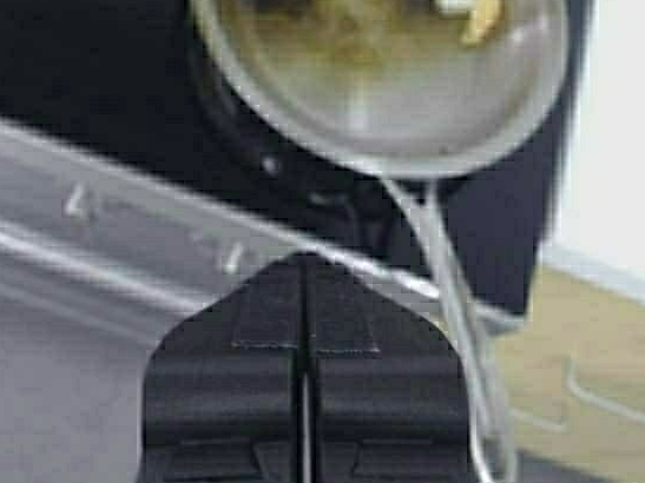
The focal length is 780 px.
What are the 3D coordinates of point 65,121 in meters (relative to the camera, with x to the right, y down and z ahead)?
(-0.141, -0.066, 0.424)

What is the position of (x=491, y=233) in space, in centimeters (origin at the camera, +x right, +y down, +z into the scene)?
(10.4, -0.5, 47.6)

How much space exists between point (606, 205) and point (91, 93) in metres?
0.328

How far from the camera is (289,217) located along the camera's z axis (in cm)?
45.1

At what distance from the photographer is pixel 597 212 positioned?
0.503 meters

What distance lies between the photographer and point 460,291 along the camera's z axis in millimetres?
397

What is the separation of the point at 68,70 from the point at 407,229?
0.695ft

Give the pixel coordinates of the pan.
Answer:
(387,121)

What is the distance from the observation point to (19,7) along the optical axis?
1.390 feet

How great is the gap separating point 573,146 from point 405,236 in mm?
137

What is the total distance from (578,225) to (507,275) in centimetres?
6.4

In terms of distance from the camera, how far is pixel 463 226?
0.472m

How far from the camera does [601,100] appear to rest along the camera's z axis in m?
0.516

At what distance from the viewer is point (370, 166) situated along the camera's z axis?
1.385ft

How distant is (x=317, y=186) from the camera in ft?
1.488
